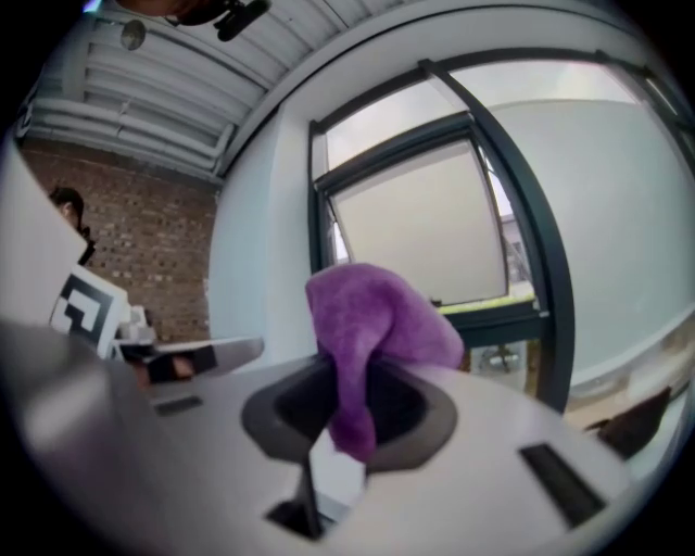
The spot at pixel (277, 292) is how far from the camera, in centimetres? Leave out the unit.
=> 59.9
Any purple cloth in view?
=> yes
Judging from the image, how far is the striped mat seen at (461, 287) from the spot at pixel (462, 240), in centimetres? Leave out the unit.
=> not in frame
